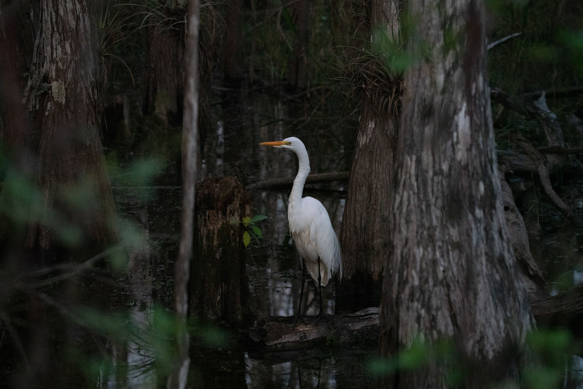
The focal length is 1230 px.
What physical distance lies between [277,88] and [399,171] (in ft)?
83.6

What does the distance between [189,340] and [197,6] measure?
14.3 ft

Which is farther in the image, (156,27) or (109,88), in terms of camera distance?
(109,88)

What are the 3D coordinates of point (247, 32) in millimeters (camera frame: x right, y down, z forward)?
(-1274, -4654, 35165)

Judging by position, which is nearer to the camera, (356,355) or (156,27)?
(356,355)

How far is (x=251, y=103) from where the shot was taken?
31.2 m

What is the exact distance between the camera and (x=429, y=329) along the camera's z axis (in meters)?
6.51

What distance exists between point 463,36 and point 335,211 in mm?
10450

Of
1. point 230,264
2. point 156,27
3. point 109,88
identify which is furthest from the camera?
point 109,88

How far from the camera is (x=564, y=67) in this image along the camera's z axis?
18.7 meters

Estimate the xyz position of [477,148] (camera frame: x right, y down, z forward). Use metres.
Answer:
(1.00, -0.24, 6.57)

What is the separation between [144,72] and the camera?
31.8 meters

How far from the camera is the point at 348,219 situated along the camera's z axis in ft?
39.8

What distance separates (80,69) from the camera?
12.3 metres

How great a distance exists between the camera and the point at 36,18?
1327 centimetres

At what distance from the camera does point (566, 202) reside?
54.6ft

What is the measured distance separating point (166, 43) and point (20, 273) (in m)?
17.9

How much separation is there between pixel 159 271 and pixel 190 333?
114 inches

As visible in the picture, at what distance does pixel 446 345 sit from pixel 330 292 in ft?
20.5

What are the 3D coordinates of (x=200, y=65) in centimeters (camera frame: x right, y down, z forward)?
(-129, -182, 1729)

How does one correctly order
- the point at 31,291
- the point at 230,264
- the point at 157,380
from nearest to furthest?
the point at 31,291, the point at 157,380, the point at 230,264

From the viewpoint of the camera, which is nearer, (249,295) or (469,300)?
(469,300)

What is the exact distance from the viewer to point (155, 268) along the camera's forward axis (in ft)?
42.9
